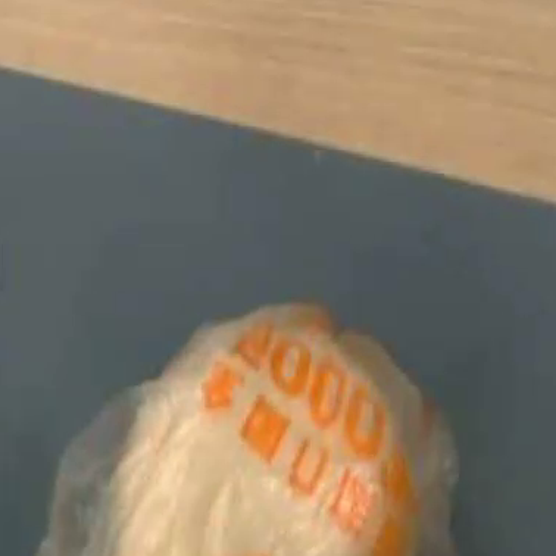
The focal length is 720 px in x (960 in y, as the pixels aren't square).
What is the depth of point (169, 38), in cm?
30.8
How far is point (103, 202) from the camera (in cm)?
26.5
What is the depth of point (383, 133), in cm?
25.9
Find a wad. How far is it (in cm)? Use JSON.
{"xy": [262, 514], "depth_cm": 14.1}
